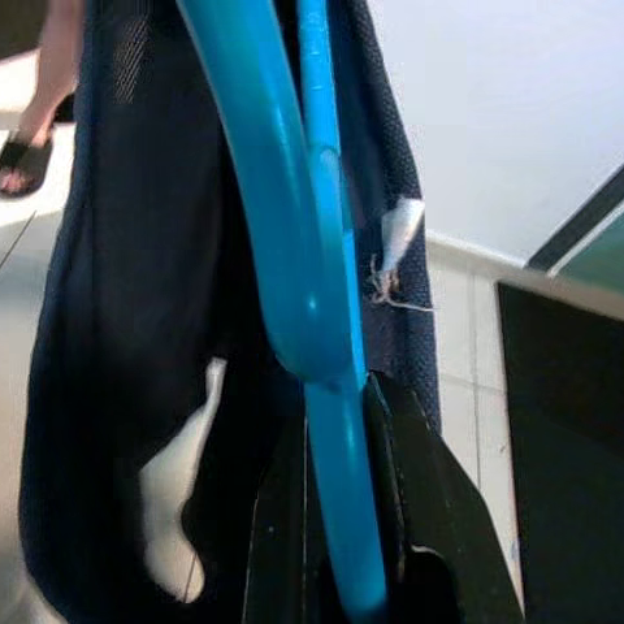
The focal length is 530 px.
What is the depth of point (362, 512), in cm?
6.5
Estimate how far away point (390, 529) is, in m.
0.066
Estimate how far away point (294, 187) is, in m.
0.061
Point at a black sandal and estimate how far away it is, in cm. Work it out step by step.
Pixel: (27, 159)
Endpoints: (12, 198), (26, 144)
Span in pixels = sqrt((26 - 12)^2 + (198 - 144)^2) = 56 px
Physical span: about 12.2 cm
Depth = focal length * physical span / span in pixels = 530 * 12.2 / 56 = 115.5 cm
